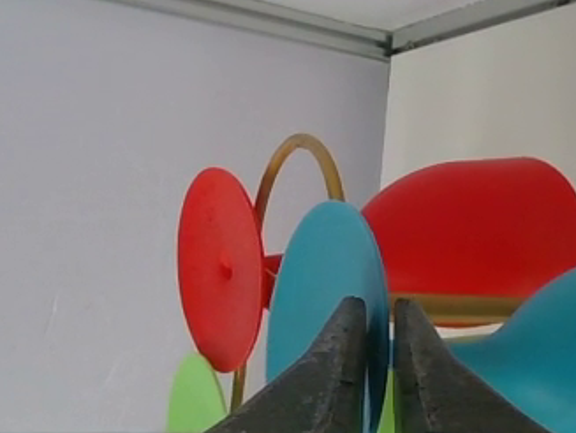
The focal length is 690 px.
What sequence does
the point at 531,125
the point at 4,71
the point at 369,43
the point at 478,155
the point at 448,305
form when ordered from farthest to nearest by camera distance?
the point at 369,43 > the point at 4,71 > the point at 478,155 > the point at 531,125 > the point at 448,305

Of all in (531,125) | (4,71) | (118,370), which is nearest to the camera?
(531,125)

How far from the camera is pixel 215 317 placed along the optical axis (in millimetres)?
266

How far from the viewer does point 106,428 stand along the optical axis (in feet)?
2.449

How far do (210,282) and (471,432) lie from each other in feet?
0.659

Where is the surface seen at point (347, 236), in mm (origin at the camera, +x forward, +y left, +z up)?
(161, -14, -5)

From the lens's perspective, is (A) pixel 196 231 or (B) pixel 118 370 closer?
(A) pixel 196 231

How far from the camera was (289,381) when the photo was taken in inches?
3.82

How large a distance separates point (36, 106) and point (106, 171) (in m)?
0.089

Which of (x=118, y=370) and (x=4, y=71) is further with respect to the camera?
(x=118, y=370)

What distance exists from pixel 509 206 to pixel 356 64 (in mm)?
581

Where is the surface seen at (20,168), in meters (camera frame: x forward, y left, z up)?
(0.704, 0.254, 0.046)

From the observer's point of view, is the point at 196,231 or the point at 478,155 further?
the point at 478,155

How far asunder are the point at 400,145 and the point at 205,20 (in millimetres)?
251

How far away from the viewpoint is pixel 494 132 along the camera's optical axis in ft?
2.046

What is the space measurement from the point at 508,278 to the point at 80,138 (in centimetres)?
54.1

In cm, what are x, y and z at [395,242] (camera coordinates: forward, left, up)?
(28.6, -4.5, -1.1)

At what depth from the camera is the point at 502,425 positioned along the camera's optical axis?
7.7cm

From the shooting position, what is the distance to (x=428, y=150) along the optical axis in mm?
717

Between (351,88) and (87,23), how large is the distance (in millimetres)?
305

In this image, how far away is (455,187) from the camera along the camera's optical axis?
0.297m

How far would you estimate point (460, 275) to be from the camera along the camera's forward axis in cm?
28.3

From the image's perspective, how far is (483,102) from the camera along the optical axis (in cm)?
64.1
